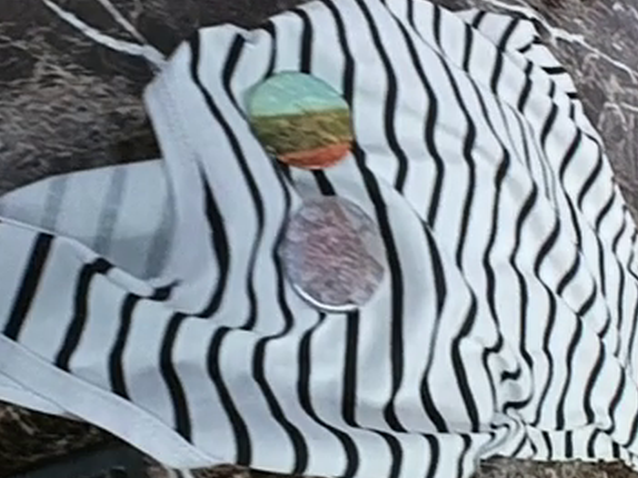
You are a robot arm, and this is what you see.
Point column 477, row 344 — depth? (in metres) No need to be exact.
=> 0.27 metres
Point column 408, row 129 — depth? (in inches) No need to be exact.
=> 11 inches
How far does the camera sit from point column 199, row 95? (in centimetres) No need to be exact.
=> 21 centimetres
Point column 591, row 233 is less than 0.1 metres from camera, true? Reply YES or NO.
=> NO
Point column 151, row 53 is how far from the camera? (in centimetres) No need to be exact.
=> 23 centimetres
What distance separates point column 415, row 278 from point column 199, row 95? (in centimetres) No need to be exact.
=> 11 centimetres
